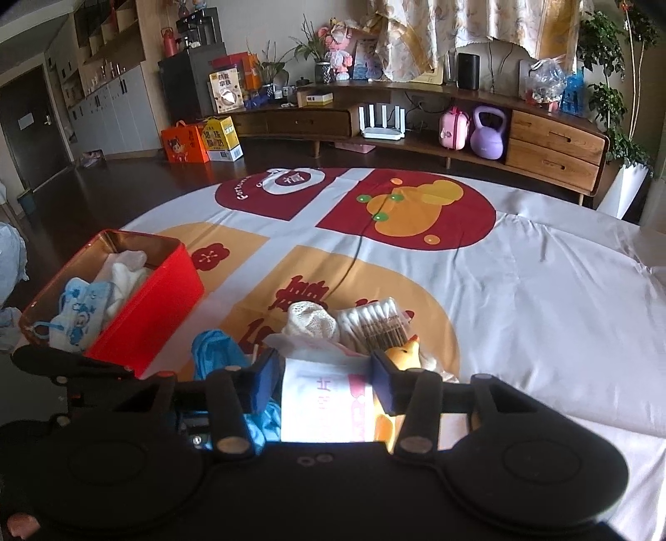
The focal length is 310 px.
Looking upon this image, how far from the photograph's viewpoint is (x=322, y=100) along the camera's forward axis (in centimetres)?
157.2

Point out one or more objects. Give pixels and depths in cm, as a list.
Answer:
- yellow soft toy (406, 352): 18.8 cm
- blue-patterned mask (79, 321): 25.3 cm
- red box (154, 300): 25.3 cm
- printed tablecloth (541, 300): 26.3 cm
- white packet (323, 400): 12.9 cm

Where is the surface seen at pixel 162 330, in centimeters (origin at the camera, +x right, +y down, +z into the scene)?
(-15.7, 4.4, 26.7)

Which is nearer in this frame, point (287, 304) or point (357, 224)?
point (287, 304)

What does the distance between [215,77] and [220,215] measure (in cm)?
195.0

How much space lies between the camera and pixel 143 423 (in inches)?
2.24

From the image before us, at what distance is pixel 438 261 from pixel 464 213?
0.385ft

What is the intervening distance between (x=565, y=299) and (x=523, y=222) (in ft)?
0.467

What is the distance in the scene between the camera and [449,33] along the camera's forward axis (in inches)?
43.29

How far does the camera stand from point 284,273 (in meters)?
0.331

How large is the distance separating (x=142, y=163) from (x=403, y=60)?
8.185 ft

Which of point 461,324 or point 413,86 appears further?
point 413,86

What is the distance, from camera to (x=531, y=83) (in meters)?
1.055

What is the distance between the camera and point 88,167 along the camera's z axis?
314.2 cm

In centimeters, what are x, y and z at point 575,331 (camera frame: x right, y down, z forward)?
(24.3, 4.7, 22.9)

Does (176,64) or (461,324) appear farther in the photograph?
(176,64)

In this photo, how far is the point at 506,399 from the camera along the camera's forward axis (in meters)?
0.073

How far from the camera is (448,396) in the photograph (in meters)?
0.084
